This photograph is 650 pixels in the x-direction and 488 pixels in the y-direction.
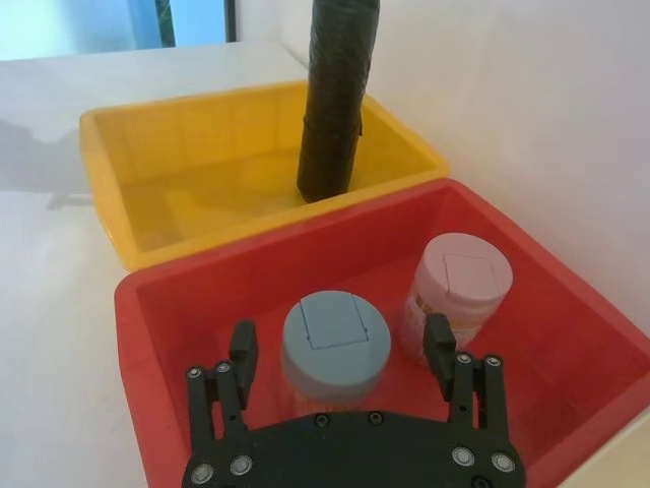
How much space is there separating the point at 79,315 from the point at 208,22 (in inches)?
34.51

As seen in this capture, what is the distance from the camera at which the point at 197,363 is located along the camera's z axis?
248 millimetres

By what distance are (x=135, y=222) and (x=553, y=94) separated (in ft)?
1.096

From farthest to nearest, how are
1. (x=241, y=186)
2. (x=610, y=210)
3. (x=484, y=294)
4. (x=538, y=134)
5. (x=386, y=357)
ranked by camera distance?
1. (x=241, y=186)
2. (x=538, y=134)
3. (x=610, y=210)
4. (x=484, y=294)
5. (x=386, y=357)

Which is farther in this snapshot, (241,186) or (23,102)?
(23,102)

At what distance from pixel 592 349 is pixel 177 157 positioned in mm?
350

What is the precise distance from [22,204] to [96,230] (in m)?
0.074

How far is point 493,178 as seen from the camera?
0.344 metres

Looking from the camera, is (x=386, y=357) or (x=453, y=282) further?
(x=453, y=282)

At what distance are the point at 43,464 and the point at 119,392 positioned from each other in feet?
0.152

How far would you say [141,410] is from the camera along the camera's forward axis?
163mm

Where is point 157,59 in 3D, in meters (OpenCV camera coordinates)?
(-0.230, -0.251, 0.538)

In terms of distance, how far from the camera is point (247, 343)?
0.160 meters

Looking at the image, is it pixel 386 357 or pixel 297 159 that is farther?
pixel 297 159

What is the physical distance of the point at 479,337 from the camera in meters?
0.275

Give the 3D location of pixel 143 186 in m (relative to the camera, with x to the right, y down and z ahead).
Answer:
(-0.165, -0.052, 0.358)

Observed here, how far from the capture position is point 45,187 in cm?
34.3

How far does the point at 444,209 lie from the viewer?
0.985 ft

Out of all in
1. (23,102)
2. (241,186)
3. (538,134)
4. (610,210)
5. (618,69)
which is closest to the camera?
(618,69)

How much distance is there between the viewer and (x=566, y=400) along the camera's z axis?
24.8 centimetres

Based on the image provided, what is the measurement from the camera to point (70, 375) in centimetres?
23.9

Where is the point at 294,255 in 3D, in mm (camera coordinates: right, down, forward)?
(-21, 7, 252)

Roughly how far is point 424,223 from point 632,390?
16.0cm
